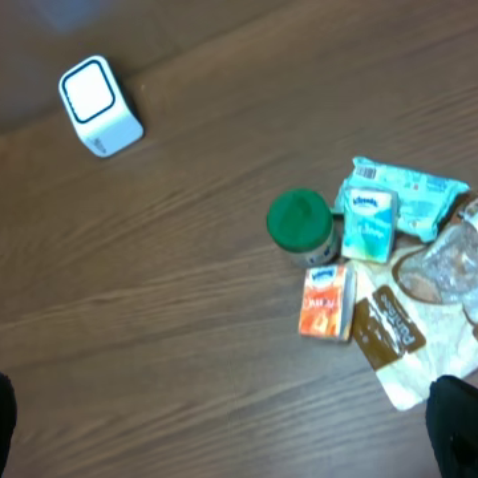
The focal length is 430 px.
Relative to the gripper, the packet seen at (x=464, y=292) is on the right.
Only counting the approach direction, the green-lidded jar is forward of the fingertip plane by 34 cm.
Horizontally, the teal tissue pack seen at (x=369, y=203) is offset from the gripper to the right.
